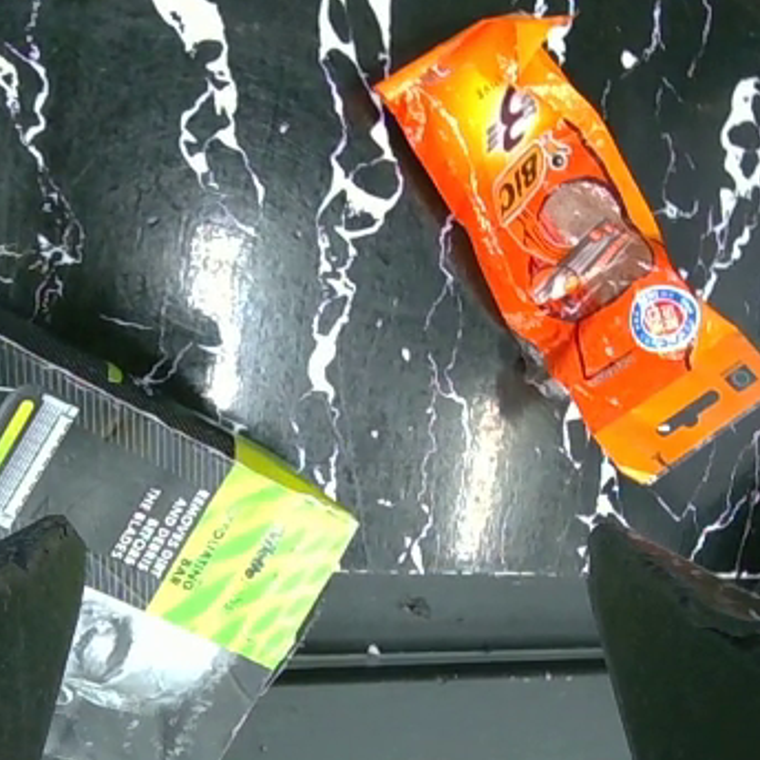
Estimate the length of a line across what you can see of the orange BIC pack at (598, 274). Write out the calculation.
Actual size ≈ 16.1 cm
Opposite edges: (456, 36), (700, 443)
Apparent size = √((700 − 456)² + (443 − 36)²) = 475 px
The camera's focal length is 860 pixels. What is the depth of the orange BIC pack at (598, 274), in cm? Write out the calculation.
Distance = focal length × actual size / apparent size = 860 × 16.1 / 475 = 29.1 cm
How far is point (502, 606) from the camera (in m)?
0.359
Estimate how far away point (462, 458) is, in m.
0.320
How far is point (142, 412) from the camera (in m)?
0.223
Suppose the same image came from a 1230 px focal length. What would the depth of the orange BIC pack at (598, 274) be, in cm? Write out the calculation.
Distance = focal length × actual size / apparent size = 1230 × 16.1 / 475 = 41.7 cm
